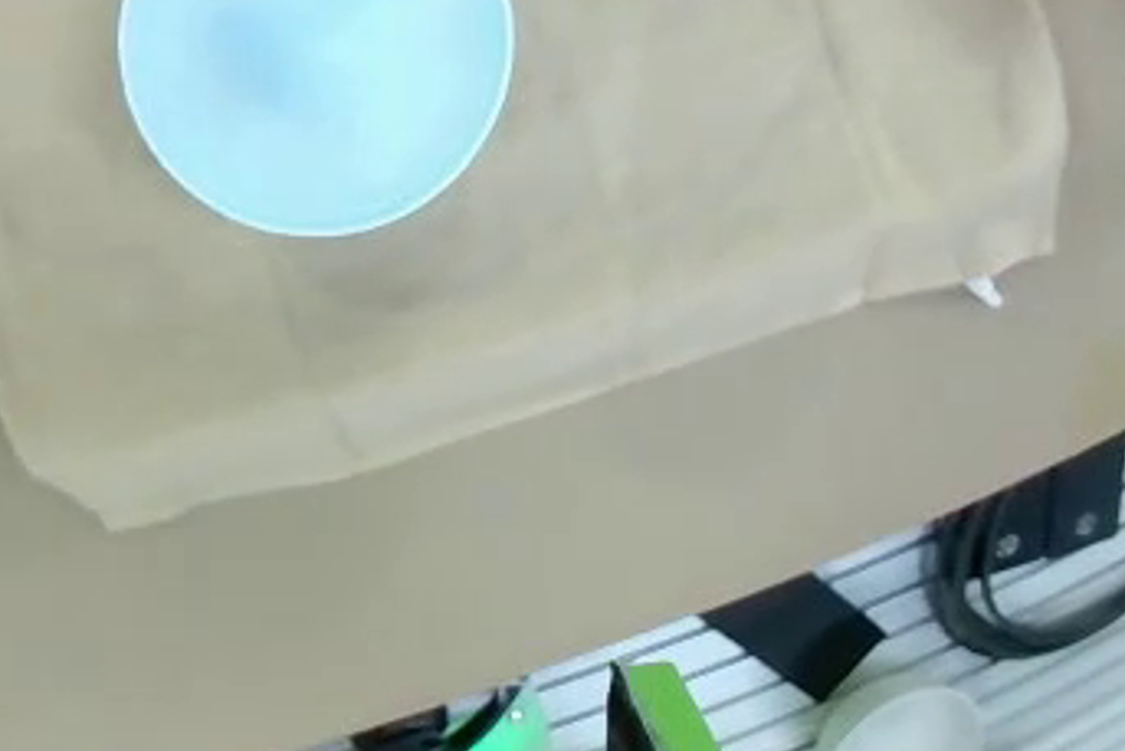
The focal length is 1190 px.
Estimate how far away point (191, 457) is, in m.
0.421
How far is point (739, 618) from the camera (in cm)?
63.8
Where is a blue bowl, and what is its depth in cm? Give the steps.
Pixel: (313, 8)
Edge pixels: (119, 39), (513, 39)
Size in pixels = 513 − 119 = 394 px
Real size ≈ 11.5 cm
Distance from the camera = focal length × real size ÷ size in pixels = 1190 × 11.5 ÷ 394 = 34.7 cm
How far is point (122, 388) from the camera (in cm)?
39.7
